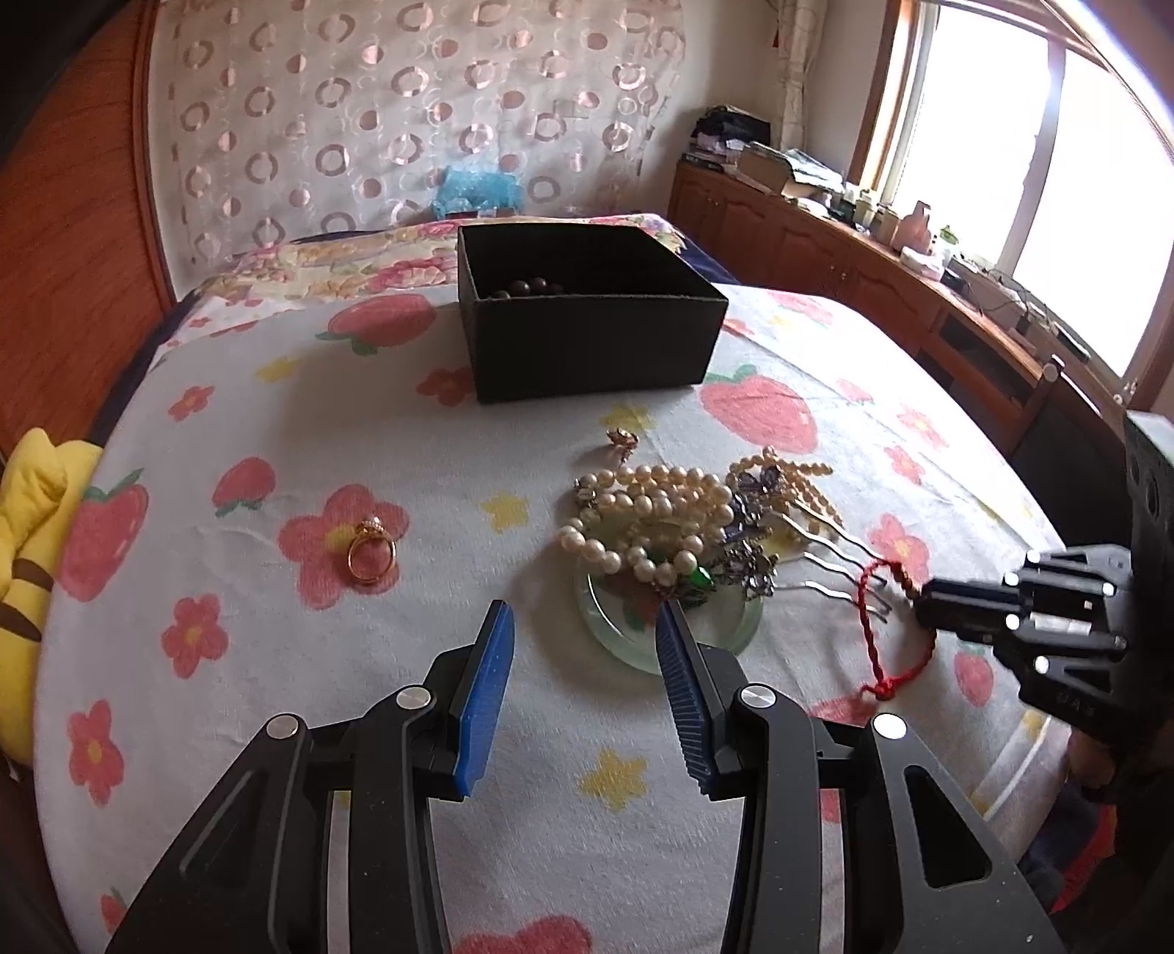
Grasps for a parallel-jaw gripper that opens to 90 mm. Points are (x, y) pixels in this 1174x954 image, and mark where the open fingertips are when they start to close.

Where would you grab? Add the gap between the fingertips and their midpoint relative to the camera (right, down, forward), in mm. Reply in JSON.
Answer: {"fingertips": [[633, 452], [701, 641]], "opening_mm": 89, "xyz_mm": [29, 13, 170]}

